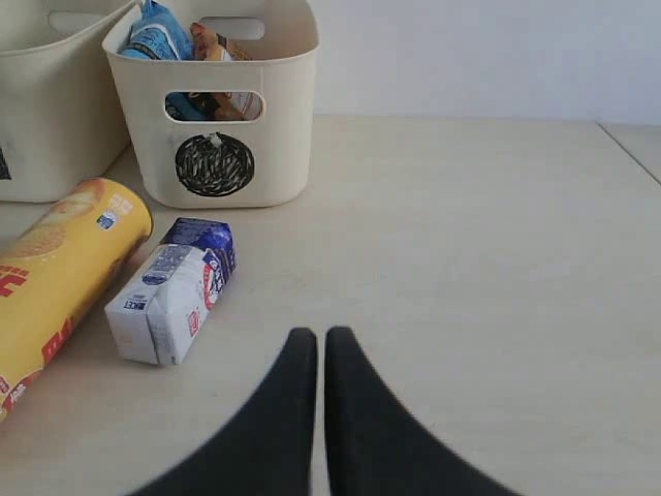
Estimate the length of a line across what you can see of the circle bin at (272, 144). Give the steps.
Physical size: about 15.8 cm
Opposite edges: (122, 104), (313, 104)
Size in pixels = 313 - 122 = 191 px
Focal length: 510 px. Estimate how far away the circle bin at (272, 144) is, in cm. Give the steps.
Depth = focal length * physical size / size in pixels = 510 * 15.8 / 191 = 42.2 cm
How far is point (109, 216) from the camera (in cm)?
36.8
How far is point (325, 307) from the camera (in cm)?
37.9
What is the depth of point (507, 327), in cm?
36.9
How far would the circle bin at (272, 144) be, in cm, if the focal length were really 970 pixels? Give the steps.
Depth = focal length * physical size / size in pixels = 970 * 15.8 / 191 = 80.2 cm
